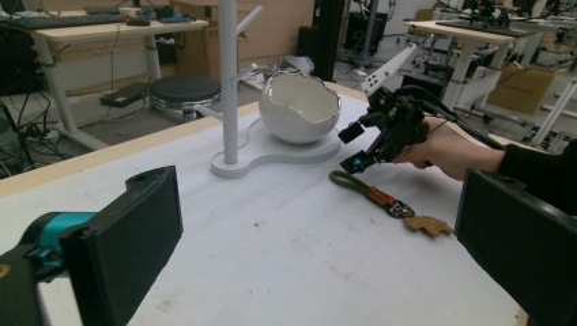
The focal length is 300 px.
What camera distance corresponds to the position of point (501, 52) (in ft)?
7.73

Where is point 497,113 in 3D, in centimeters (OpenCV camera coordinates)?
(181.6, -43.4, 255.1)

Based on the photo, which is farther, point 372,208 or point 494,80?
point 494,80

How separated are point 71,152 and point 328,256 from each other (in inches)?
67.71

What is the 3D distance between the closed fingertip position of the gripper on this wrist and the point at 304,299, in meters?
0.20

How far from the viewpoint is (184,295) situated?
27.2cm

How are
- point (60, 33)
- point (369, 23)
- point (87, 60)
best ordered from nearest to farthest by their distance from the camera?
1. point (60, 33)
2. point (87, 60)
3. point (369, 23)

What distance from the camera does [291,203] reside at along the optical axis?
39.5 cm

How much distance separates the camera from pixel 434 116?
15.79 inches

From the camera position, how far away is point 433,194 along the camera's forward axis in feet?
1.43

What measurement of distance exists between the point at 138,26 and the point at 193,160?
129.1 cm

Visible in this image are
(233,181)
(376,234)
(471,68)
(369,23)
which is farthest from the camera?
(369,23)

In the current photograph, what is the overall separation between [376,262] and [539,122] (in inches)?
115.71

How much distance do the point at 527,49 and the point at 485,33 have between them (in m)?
1.27

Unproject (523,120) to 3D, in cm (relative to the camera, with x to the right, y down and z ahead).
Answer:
(192.5, -35.3, 240.4)

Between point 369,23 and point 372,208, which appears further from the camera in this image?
point 369,23

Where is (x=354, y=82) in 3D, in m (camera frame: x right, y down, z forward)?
(0.696, -0.860, 3.128)

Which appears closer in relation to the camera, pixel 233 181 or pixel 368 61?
pixel 233 181

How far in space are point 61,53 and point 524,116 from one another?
3.47m

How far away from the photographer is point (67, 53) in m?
1.66

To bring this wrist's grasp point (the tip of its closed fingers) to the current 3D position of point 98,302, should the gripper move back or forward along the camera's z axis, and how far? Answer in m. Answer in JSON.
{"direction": "back", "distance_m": 0.056}

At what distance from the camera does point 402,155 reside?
41.6 cm

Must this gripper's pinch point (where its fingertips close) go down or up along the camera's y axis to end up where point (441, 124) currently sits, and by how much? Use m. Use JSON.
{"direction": "up", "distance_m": 0.060}

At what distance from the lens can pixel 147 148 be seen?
48.5cm

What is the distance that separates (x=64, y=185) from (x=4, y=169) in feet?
4.34

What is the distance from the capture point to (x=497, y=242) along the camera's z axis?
0.08 meters

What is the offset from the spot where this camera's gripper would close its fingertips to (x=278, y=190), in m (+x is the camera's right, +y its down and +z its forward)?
(-0.024, 0.031, 0.301)
